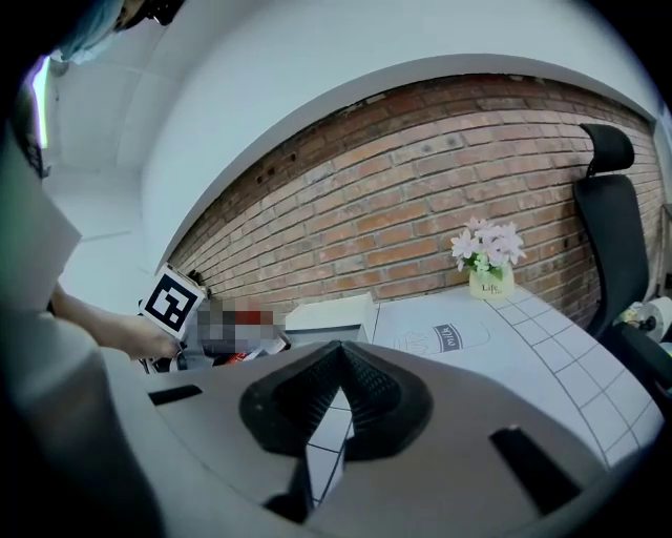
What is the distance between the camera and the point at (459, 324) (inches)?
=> 11.4
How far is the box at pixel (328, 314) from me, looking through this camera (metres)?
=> 0.402
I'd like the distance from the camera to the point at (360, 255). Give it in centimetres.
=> 53.5
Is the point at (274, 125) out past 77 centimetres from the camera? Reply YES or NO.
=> NO
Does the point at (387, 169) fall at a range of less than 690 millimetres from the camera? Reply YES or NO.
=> YES
